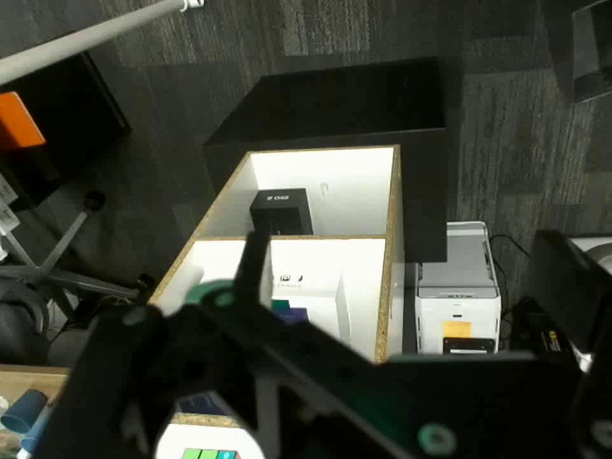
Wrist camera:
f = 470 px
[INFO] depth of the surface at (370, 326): 68.6 centimetres
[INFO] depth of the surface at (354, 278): 65.0 centimetres
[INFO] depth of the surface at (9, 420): 108.7 centimetres
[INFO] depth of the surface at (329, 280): 64.0 centimetres
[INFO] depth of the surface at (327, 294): 61.8 centimetres
